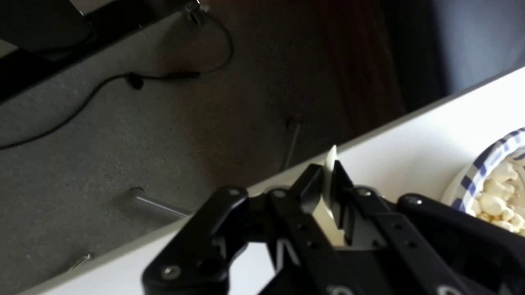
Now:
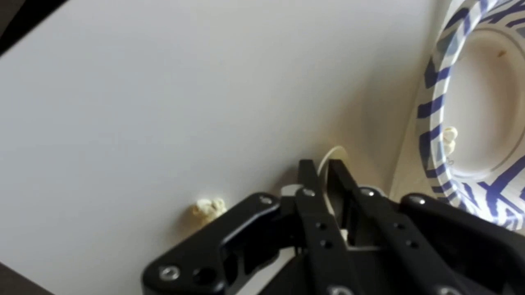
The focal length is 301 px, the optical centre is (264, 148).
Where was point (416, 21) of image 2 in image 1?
out of view
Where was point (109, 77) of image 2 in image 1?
out of view
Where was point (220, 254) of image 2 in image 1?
on the gripper
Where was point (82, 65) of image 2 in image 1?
out of view
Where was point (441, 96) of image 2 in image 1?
out of view
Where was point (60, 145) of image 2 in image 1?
out of view
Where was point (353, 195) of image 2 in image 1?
on the gripper
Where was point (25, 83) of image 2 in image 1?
out of view
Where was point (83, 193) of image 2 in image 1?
out of view
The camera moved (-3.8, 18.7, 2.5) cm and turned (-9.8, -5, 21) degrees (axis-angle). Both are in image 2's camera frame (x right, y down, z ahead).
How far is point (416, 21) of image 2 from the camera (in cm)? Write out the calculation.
Same point in image 1: out of view, so can't triangulate
Depth by eye ≈ 18.4 cm
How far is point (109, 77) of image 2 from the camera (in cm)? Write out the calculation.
Same point in image 1: out of view, so can't triangulate
Depth by eye ≈ 13.9 cm
